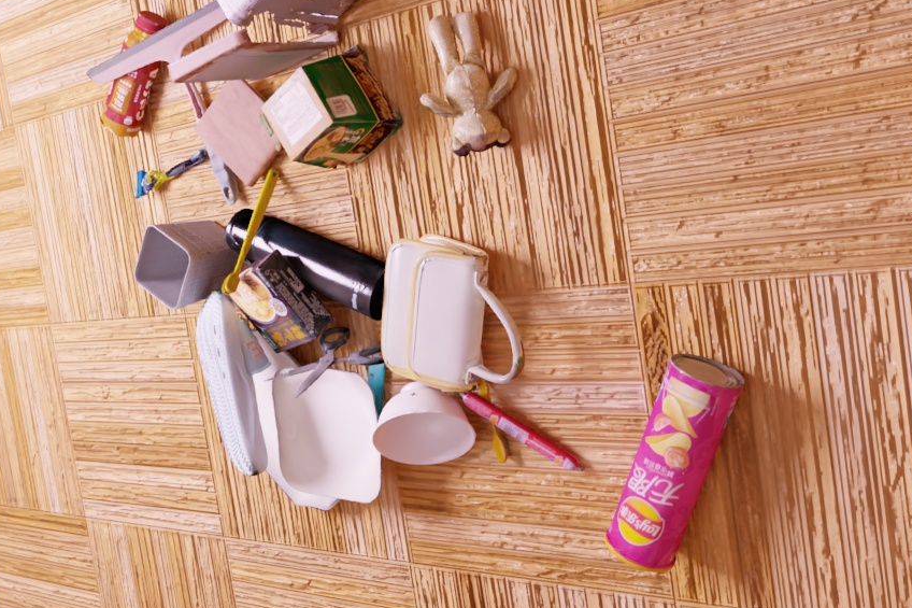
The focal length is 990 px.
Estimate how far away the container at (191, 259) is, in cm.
131.9
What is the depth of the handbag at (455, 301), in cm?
109.2
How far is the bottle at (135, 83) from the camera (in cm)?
137.4
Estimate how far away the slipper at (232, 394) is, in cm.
125.9
